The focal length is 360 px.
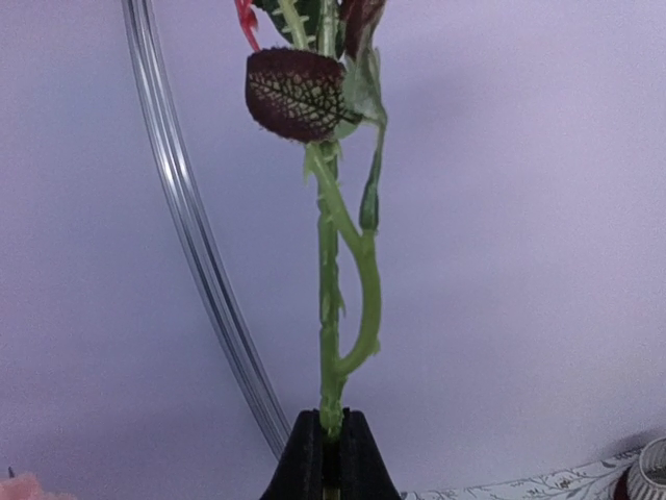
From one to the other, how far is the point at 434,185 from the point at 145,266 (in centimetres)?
32.7

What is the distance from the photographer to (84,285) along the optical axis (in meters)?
0.284

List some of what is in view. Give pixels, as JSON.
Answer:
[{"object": "single pink flower", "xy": [329, 292]}]

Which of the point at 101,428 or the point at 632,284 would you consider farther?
the point at 632,284

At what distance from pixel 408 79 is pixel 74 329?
40.6 centimetres

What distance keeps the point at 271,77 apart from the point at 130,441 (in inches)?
14.51

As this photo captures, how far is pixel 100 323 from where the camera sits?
0.291m

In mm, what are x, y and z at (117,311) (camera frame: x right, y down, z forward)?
(-217, 68, 314)

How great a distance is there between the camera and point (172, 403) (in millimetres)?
349

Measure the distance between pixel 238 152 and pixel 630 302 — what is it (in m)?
0.502

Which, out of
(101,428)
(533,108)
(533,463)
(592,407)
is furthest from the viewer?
(533,463)

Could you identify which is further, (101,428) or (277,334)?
(277,334)

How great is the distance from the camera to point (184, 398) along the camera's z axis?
36.8 cm

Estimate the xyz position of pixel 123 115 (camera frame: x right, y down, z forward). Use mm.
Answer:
(-251, -158, 361)

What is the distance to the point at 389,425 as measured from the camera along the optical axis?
1.454 feet

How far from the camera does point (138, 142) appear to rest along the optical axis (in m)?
0.383

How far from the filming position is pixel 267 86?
6.7 centimetres

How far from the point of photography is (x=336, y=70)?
65 mm
